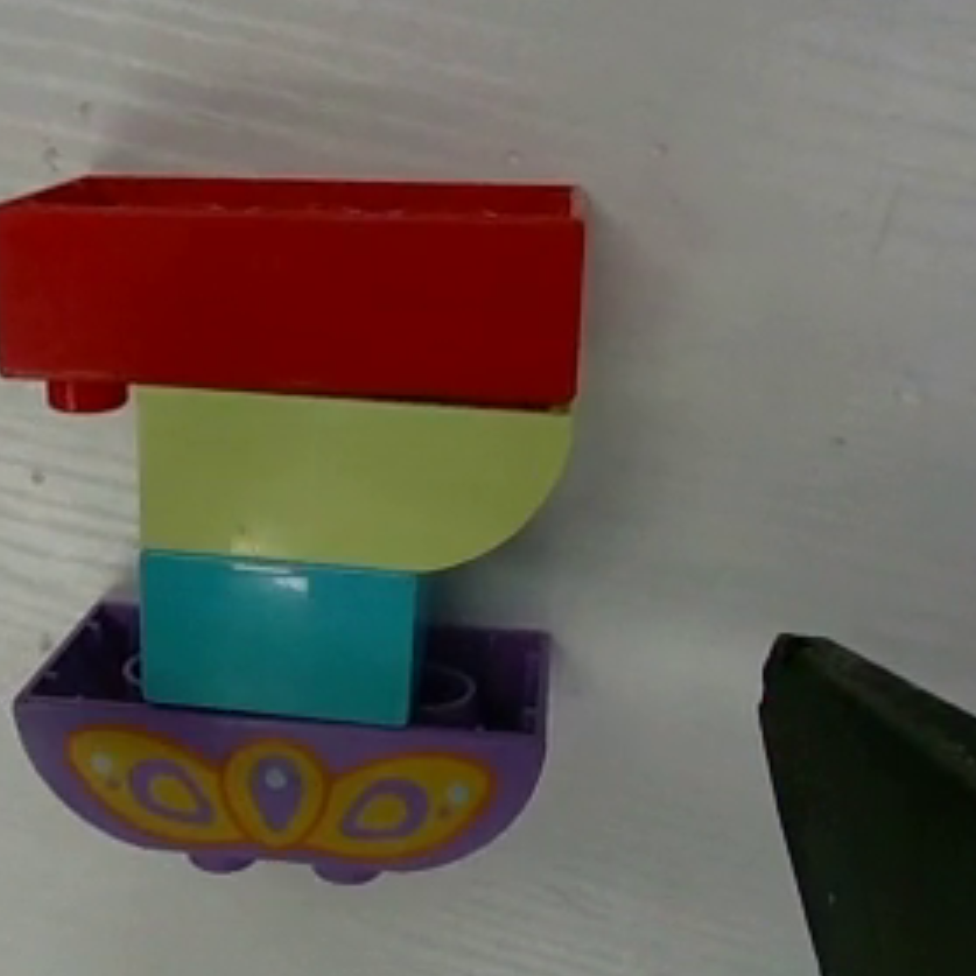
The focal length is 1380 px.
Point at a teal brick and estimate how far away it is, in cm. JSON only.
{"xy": [288, 638], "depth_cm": 15.6}
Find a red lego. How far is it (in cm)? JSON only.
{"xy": [236, 285], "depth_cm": 14.4}
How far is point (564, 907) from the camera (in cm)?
19.6
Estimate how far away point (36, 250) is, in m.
0.15
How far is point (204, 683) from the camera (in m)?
0.16
